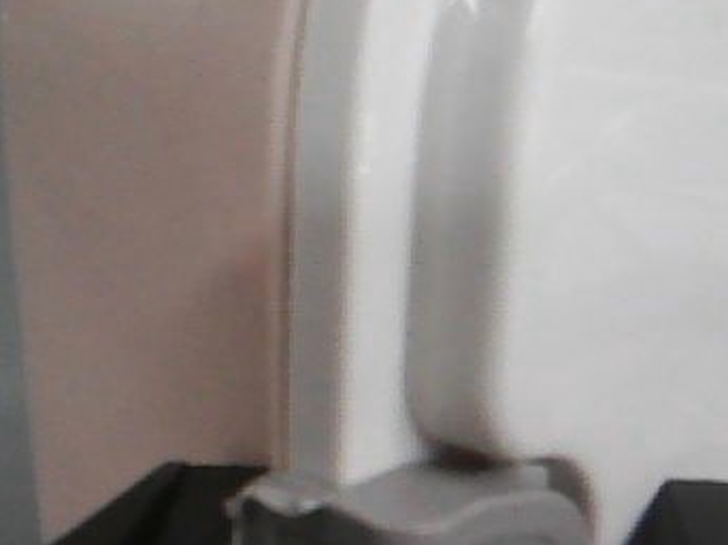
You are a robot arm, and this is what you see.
1. Could you estimate how far the point at (539, 452) is from the camera in mm?
96
2. i need the depth for the point at (73, 184)
Give it in mm.
121
3. Does the point at (192, 273) fall at a range of less than 160mm from the camera? True or false?
true
4. What distance is there between the point at (22, 250) and the point at (473, 463) in mm?
71
5. What's the range from the camera to the point at (473, 463) in mm?
97
6. i need the depth for the point at (207, 307)
Give it in mm.
103
7. Find the distance between the point at (379, 386) and the camera. Give it in mm.
93
8. The point at (207, 307) and the point at (379, 386): distance in mm?
21
